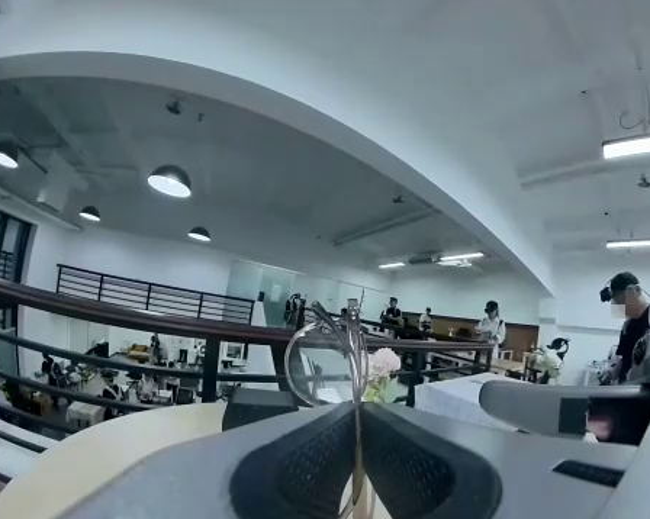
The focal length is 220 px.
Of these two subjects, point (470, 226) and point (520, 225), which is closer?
point (470, 226)

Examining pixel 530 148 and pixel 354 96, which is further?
pixel 530 148

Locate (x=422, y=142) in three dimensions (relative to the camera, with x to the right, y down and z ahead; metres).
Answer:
(0.702, -0.901, 1.485)

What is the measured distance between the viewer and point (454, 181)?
1.632 meters

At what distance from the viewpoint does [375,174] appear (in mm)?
3535

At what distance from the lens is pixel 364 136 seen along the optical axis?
4.042ft

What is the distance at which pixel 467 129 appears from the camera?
1.859 meters

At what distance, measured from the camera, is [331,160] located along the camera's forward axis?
11.148 ft

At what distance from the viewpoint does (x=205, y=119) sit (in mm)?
2744

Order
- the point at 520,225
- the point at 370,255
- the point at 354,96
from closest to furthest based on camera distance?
1. the point at 354,96
2. the point at 520,225
3. the point at 370,255

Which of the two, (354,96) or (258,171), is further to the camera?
(258,171)

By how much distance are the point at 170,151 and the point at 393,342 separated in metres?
4.441

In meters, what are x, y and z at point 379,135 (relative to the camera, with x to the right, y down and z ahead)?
(0.317, -0.783, 1.281)

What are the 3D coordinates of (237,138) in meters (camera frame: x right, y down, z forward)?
(-1.336, -1.838, 3.128)

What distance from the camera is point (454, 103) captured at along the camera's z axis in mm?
1782

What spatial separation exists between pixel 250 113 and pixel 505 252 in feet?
12.169

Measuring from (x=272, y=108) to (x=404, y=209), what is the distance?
12.453 ft

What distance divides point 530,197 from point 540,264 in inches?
45.65

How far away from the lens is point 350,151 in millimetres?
1373

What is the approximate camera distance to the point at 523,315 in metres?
3.634

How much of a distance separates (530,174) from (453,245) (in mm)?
3070

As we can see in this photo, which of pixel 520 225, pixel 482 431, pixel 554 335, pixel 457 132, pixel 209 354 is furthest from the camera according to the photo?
pixel 554 335

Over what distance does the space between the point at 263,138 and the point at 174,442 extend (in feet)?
11.676
